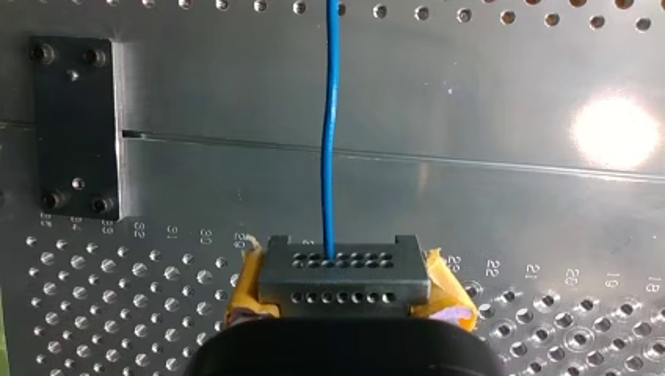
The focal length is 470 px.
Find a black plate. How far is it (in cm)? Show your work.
Position in the image: (77, 130)
Opposite edges: (70, 37), (83, 216)
Apparent size = sqrt((83 - 70)^2 + (216 - 37)^2) = 179 px
Physical size: about 9.9 cm
Depth = focal length * physical size / apparent size = 470 * 9.9 / 179 = 26.0 cm
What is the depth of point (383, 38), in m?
0.234
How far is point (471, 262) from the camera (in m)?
0.253
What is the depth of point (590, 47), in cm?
22.1
